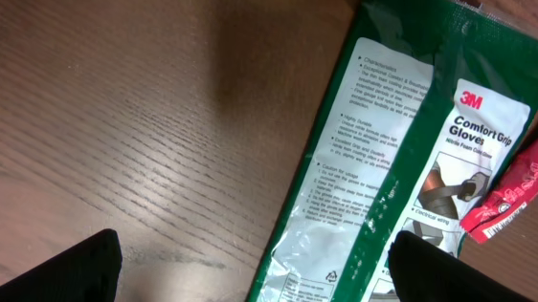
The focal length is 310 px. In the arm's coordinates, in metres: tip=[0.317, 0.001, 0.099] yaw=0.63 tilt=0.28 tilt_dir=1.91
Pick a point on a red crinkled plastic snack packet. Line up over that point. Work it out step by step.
Red crinkled plastic snack packet: at (530, 172)
Where the gripper would land: (238, 158)
Offset right in the picture ≈ 0.190 m
Offset up in the picture ≈ -0.007 m
Picture right, in the arm's axes = (cos(yaw), sin(yaw)) = (cos(0.63), sin(0.63)) = (0.808, 0.589)
Picture up, in the arm's axes = (-sin(yaw), cos(yaw)) = (-0.589, 0.808)
Move = offset right × picture right + offset up × picture up = 0.190 × (0.808, 0.589) + (-0.007) × (-0.589, 0.808) = (0.158, 0.106) m
Target = tip + move = (0.317, 0.001) + (0.158, 0.106) = (0.475, 0.107) m
Length of the move = √(0.158² + 0.106²) = 0.190 m
Lined up before the move (within 0.02 m)? 0.190 ≥ 0.02, so no
